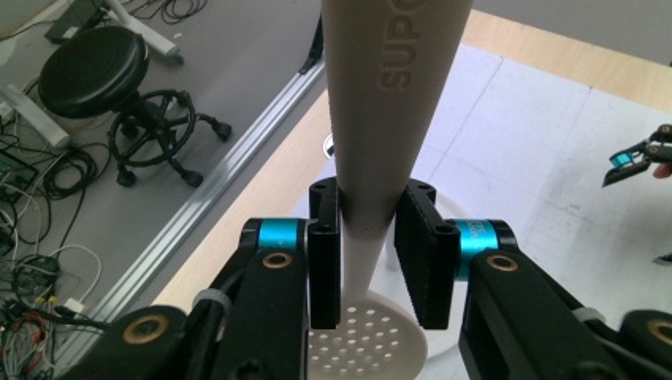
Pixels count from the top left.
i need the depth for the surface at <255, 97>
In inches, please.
54.9

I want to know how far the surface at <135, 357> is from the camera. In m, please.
0.049

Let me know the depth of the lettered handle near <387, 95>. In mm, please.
64

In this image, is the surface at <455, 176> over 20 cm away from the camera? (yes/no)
yes

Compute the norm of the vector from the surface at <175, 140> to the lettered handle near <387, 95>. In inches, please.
53.2

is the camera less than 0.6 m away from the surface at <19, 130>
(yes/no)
no

